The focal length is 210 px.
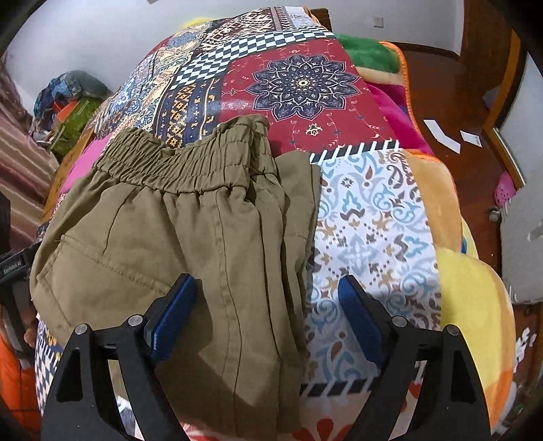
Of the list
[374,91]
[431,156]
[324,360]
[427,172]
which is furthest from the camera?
[374,91]

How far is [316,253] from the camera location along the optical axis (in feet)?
0.383

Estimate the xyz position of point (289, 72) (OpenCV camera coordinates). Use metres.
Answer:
(0.028, -0.177, 0.196)

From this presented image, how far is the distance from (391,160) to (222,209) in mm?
129

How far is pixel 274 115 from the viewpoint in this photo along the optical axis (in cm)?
18.5

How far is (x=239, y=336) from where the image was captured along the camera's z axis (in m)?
0.091

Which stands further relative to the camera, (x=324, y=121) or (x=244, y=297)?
(x=324, y=121)

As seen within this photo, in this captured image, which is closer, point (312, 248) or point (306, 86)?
point (312, 248)

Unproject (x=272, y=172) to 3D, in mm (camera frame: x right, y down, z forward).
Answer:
(5, -34, 131)

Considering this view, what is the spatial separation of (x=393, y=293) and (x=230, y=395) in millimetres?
97

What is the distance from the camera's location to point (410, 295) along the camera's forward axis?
87mm

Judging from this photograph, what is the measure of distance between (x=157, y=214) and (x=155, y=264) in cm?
3.3

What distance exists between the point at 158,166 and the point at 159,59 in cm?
55.5

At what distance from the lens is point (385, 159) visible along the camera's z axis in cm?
13.7

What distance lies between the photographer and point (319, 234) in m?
0.122

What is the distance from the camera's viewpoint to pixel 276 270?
10.2 cm

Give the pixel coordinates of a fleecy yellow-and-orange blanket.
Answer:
(468, 288)

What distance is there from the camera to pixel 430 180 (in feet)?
0.439
